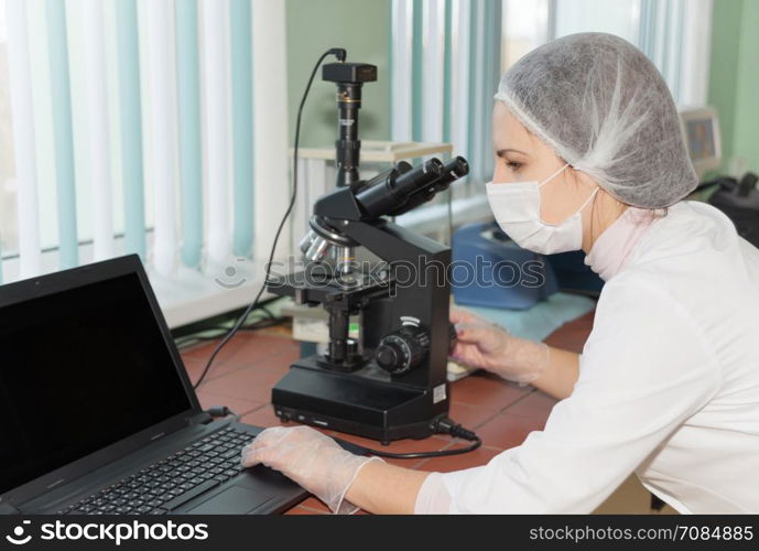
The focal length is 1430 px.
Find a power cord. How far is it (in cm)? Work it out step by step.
Pixel: (282, 223)
Endpoints: (196, 388), (335, 47)
Size in the image = sqrt((335 - 196)^2 + (388 - 47)^2) = 368 px
Physical size ≈ 50.0 cm
Depth = focal length * physical size / size in the image = 1430 * 50.0 / 368 = 194.3 cm
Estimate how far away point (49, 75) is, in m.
1.938
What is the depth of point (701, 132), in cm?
332.2
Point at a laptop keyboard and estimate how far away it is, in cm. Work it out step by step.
Pixel: (170, 477)
Endpoints: (57, 512), (251, 438)
Size in the image = sqrt((251 - 57)^2 + (512 - 438)^2) = 208 px
Physical size ≈ 23.6 cm
Depth = focal length * physical size / size in the image = 1430 * 23.6 / 208 = 162.2 cm
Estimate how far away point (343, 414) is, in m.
1.809
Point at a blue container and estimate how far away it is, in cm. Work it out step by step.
Pixel: (497, 270)
Endpoints: (453, 250), (552, 293)
Size in the image = sqrt((552 - 453)^2 + (293 - 250)^2) = 108 px
Physical size ≈ 18.8 cm
Depth = focal length * physical size / size in the image = 1430 * 18.8 / 108 = 248.9 cm
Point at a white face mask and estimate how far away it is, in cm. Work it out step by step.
Pixel: (529, 219)
Endpoints: (486, 190), (582, 245)
Size in the image = sqrt((582 - 486)^2 + (245 - 190)^2) = 111 px
Physical size ≈ 12.9 cm
Depth = focal length * physical size / size in the image = 1430 * 12.9 / 111 = 166.2 cm
